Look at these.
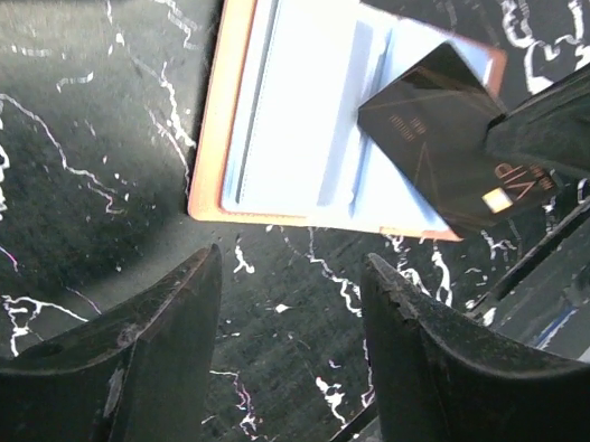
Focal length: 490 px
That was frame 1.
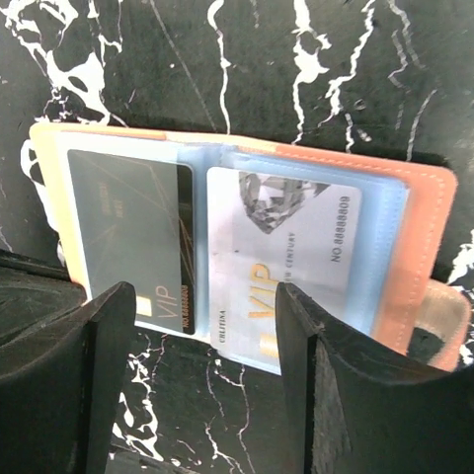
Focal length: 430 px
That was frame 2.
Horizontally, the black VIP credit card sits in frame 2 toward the left.
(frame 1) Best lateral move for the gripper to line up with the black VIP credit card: right.
